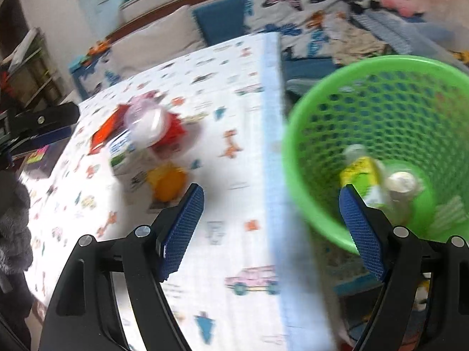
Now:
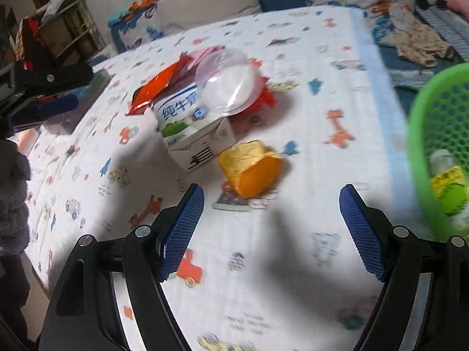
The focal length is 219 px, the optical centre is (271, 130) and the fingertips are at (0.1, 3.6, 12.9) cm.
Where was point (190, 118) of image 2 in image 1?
[127, 151]
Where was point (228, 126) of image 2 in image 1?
[152, 154]
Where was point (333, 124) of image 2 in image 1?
[227, 141]
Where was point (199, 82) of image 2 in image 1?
[130, 125]
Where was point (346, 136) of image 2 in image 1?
[236, 148]
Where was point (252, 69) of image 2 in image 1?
[162, 111]
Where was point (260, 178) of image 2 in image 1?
[171, 188]
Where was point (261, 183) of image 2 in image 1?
[172, 191]
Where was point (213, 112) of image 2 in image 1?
[139, 145]
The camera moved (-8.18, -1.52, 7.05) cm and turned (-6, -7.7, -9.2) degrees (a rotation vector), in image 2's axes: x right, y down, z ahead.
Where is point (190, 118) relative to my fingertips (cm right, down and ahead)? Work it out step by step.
Same point in image 1: (127, 151)
Lens distortion: too large to triangulate
Estimated depth ≈ 20.3 cm
Right of the camera ≈ -7.9 cm
Down from the camera ≈ -1.1 cm
From the fingertips = (right, down, depth) - fingertips = (-7.9, -1.1, 20.3) - (0.1, 3.6, 12.9) = (-8.0, -4.7, 7.4) cm
Between the fingers? no
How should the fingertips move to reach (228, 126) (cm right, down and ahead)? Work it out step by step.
Same point in image 1: (152, 154)
Lens distortion: too large to triangulate
Estimated depth ≈ 20.8 cm
Right of the camera = (x - centre x) × depth / focal length = (228 - 271) × 20.8 / 219 = -4.1 cm
Down from the camera = (y - centre y) × depth / focal length = (126 - 130) × 20.8 / 219 = -0.4 cm
From the fingertips = (right, down, depth) - fingertips = (-4.1, -0.4, 20.8) - (0.1, 3.6, 12.9) = (-4.2, -4.0, 7.9) cm
Between the fingers? no
